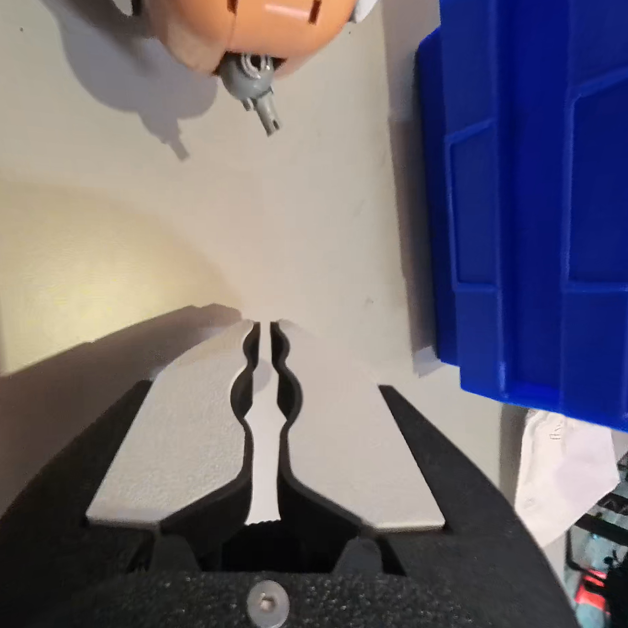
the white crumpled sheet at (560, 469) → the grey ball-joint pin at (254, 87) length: 0.432 metres
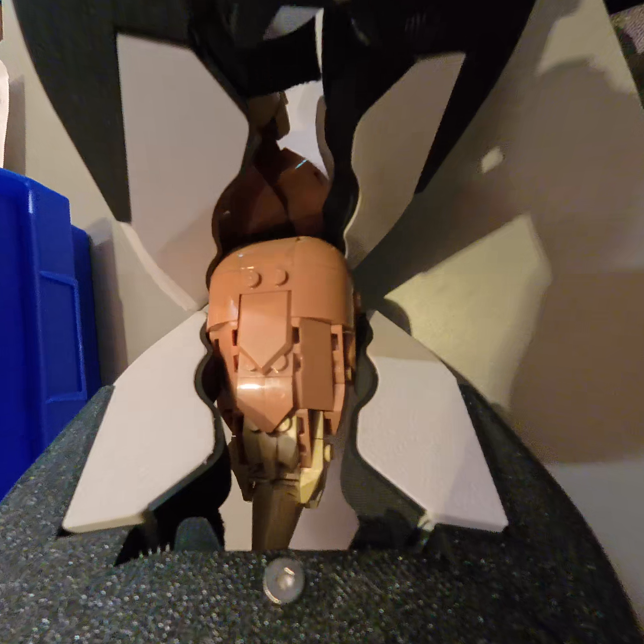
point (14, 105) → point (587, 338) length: 0.485 metres
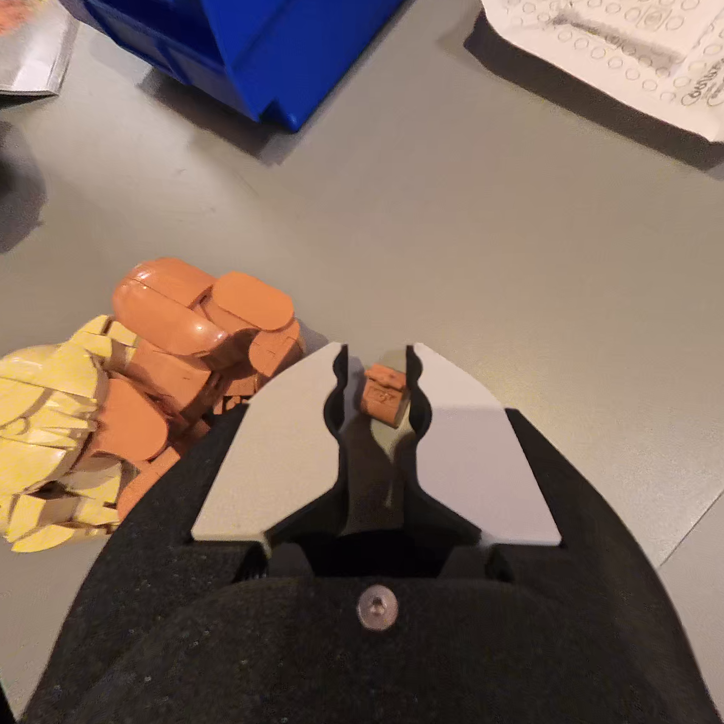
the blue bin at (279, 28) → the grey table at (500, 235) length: 0.139 metres
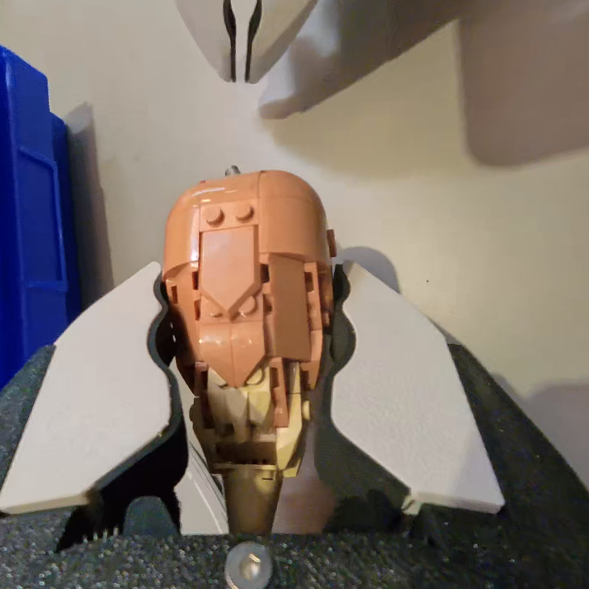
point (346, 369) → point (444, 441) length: 0.022 metres
